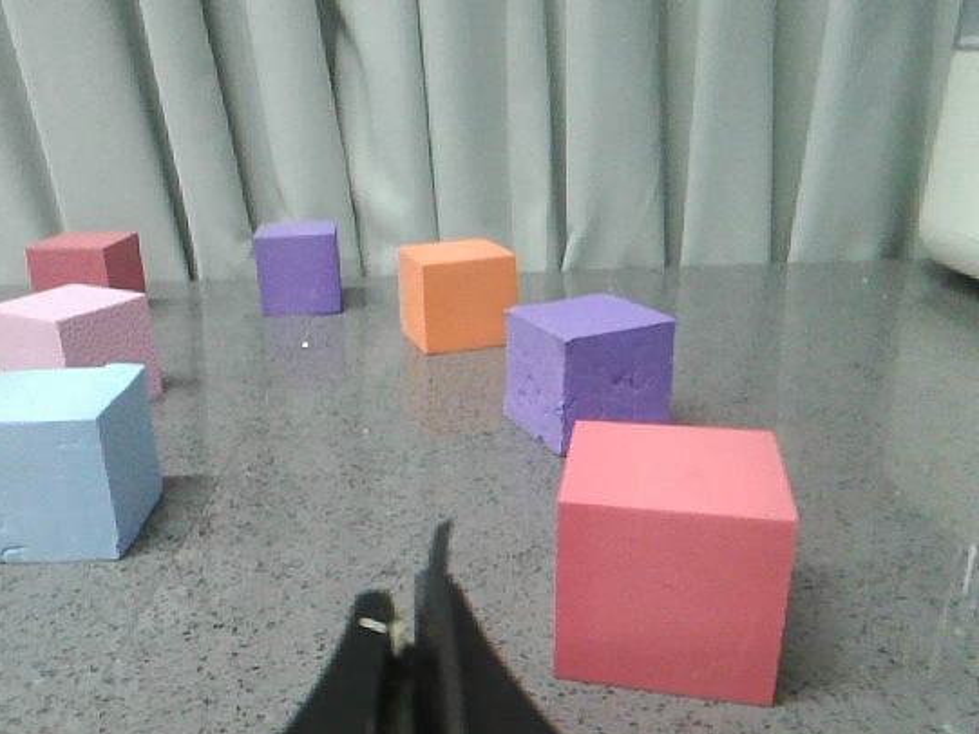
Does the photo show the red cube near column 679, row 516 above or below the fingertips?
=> Above.
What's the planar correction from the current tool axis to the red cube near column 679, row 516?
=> Right by 7.2 centimetres; down by 3.8 centimetres.
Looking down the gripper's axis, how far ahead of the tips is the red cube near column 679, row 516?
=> 11.5 centimetres.
